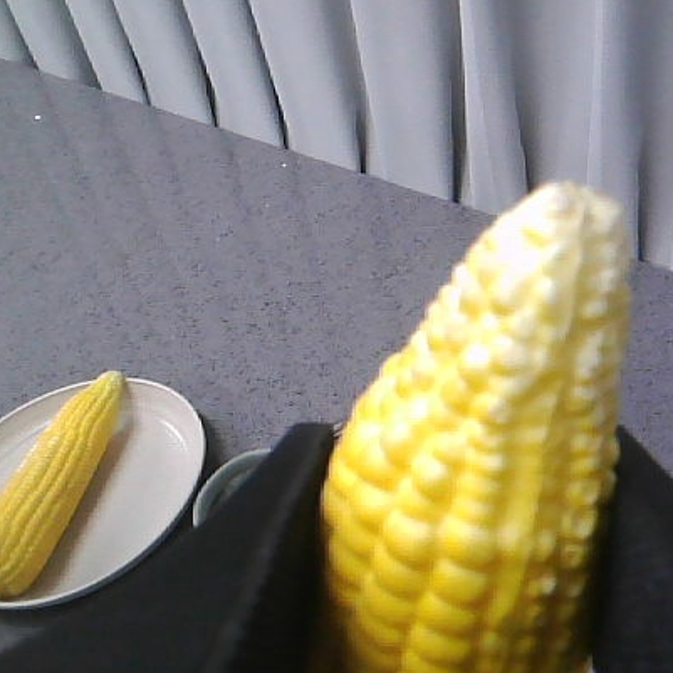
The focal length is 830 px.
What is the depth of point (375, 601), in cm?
9.6
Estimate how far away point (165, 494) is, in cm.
62.2
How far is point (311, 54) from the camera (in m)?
0.90
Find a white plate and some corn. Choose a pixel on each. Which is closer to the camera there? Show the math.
White plate: at (143, 487), depth ≈ 63.1 cm
Corn: at (12, 542), depth ≈ 56.4 cm
Comparison: 56.4 < 63.1
Answer: corn
